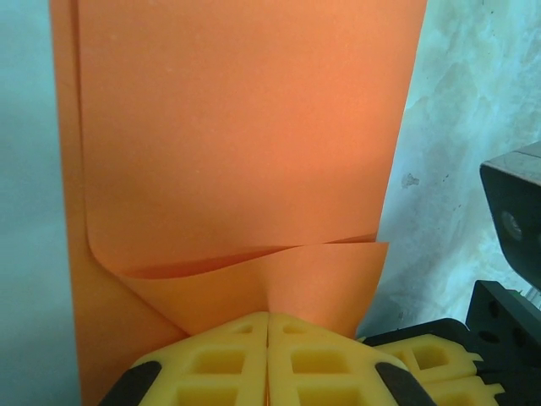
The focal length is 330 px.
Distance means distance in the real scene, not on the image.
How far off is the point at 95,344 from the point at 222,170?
0.043m

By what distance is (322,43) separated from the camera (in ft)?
0.264

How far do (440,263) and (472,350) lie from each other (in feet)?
0.268

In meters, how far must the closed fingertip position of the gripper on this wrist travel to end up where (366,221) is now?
0.050

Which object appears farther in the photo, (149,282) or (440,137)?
(440,137)

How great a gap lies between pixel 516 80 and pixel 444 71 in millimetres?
90

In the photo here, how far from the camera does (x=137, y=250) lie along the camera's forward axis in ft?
0.213

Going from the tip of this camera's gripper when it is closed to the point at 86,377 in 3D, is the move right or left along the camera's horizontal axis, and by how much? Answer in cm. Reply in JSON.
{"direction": "left", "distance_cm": 3.6}

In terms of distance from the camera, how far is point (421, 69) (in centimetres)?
11.3

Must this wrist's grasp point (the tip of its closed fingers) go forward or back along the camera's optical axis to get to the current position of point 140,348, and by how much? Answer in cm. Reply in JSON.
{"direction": "back", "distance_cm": 2.3}

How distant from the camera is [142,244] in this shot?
6.5cm

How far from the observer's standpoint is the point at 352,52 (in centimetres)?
8.8

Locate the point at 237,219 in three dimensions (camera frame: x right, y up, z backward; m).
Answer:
(-0.006, -0.003, -0.079)

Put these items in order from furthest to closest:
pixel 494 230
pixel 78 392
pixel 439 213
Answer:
pixel 494 230 → pixel 439 213 → pixel 78 392

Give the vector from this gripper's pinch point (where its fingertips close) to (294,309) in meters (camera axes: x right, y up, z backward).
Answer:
(0.008, 0.002, -0.008)

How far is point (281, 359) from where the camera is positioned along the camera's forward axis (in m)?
0.065

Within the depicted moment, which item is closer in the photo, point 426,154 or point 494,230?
point 426,154

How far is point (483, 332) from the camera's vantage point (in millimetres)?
112

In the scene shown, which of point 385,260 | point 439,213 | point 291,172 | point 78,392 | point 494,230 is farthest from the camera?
point 494,230

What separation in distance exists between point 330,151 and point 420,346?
7.0cm

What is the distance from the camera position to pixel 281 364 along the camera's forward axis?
0.207 ft

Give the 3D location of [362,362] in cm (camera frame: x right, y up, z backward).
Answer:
(1.9, -3.0, -6.4)

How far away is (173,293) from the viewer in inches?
2.84

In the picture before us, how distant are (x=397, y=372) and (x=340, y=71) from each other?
71mm

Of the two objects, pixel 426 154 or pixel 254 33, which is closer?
pixel 254 33

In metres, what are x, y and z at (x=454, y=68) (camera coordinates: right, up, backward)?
(0.074, 0.054, -0.129)

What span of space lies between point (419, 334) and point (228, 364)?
7.5 centimetres
